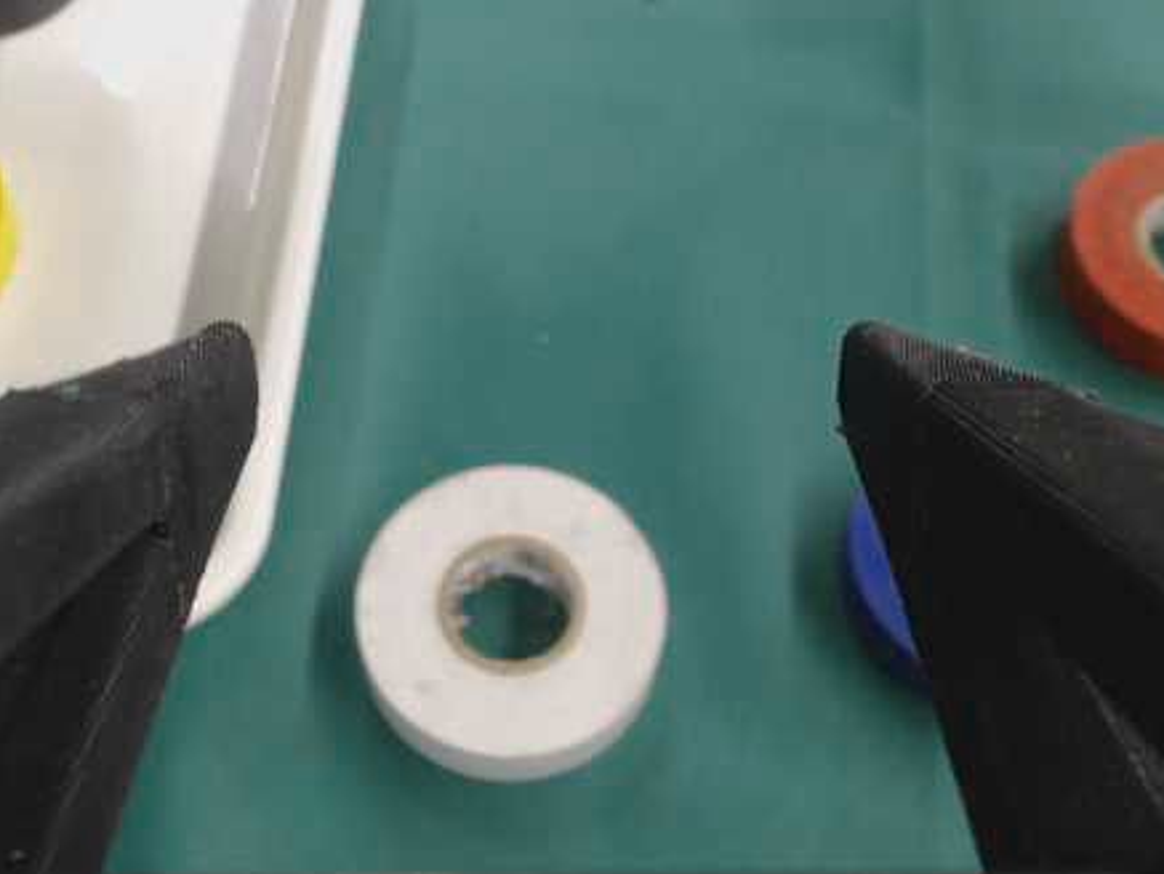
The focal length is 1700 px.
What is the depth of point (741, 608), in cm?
43.6
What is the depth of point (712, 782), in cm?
41.2
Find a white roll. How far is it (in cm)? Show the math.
Location: (491, 718)
Edges: (355, 623), (667, 623)
Size in pixels = 667 − 355 = 312 px
True size ≈ 7.6 cm
Distance from the camera = focal length × true size ÷ size in pixels = 1700 × 7.6 ÷ 312 = 41.4 cm
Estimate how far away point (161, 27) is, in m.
0.532
